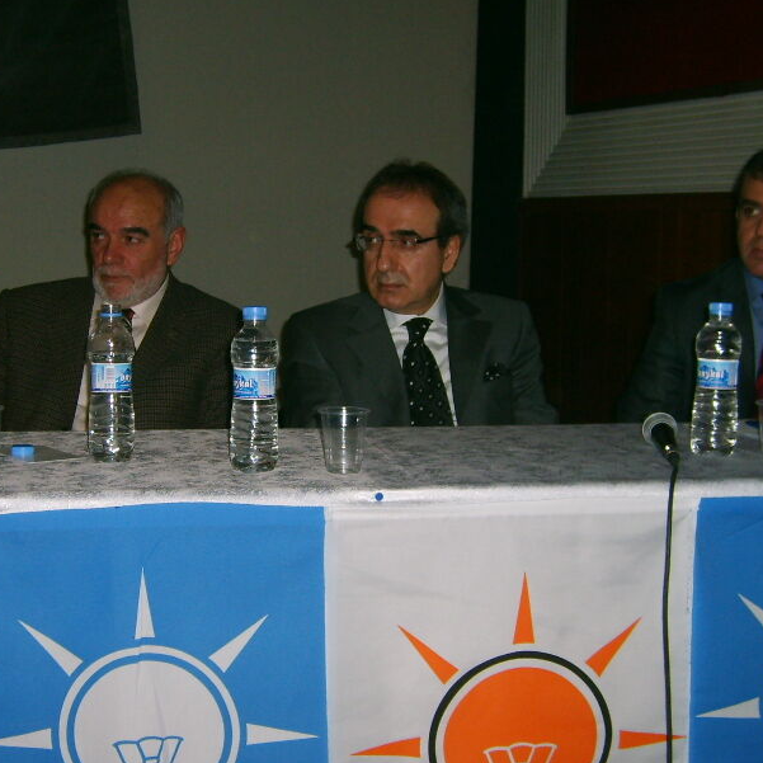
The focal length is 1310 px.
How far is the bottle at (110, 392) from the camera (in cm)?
180.5
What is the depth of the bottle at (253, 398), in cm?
172.2
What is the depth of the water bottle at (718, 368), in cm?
185.6
